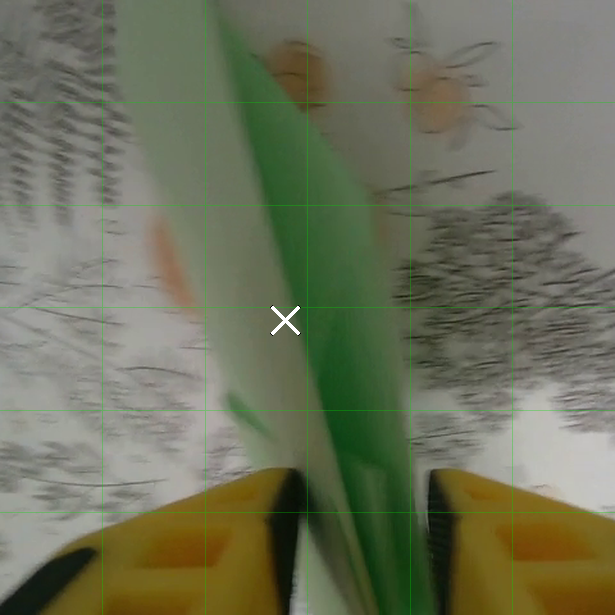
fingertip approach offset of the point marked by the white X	44 millimeters
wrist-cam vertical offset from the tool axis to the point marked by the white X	13 millimeters up
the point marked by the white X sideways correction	19 millimeters to the left
